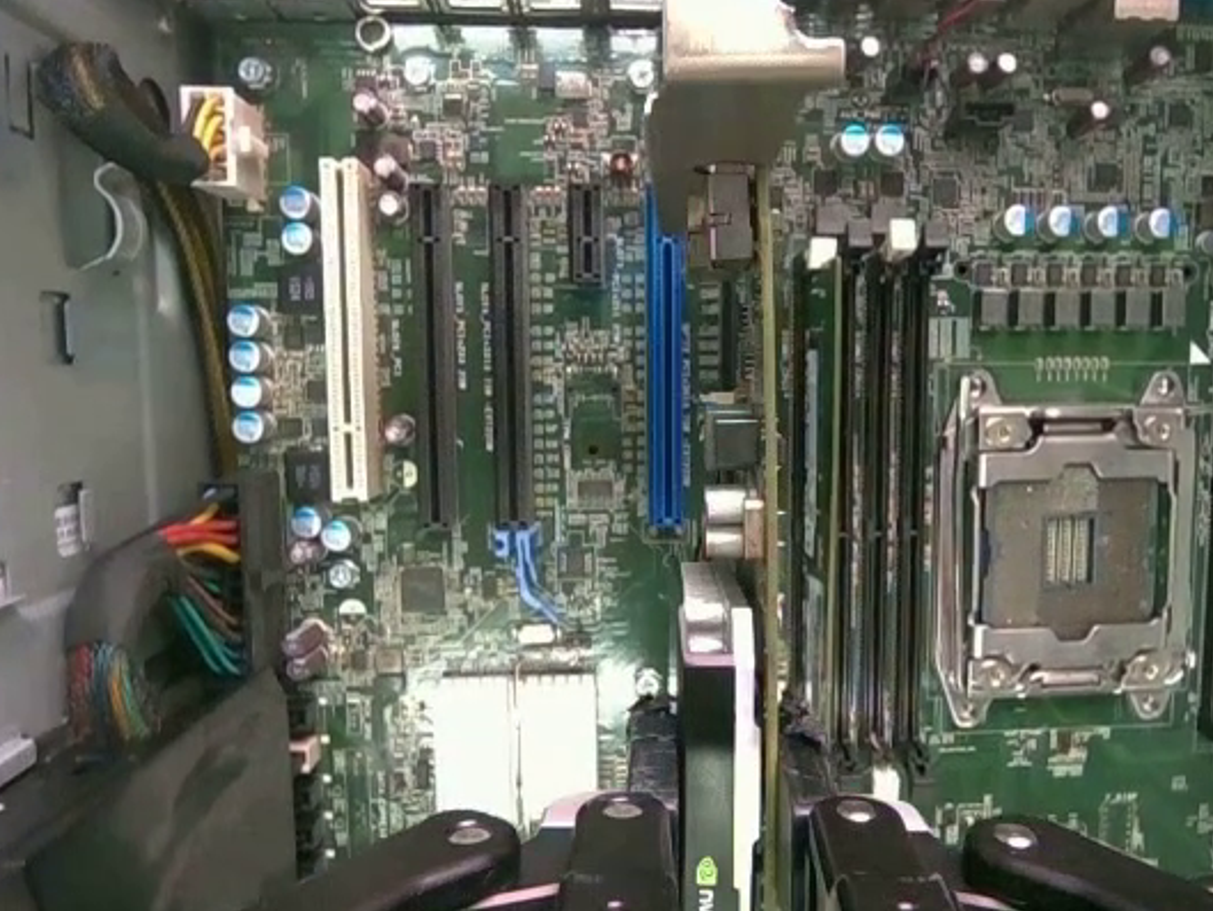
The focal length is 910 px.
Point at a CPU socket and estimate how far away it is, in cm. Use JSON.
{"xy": [1069, 533], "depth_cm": 25.7}
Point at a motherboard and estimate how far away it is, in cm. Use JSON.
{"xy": [565, 430], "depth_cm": 24.7}
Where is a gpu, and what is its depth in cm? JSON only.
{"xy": [718, 694], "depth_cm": 13.3}
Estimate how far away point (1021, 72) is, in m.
0.245
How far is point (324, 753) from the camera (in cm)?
25.0
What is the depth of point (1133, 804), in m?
0.269
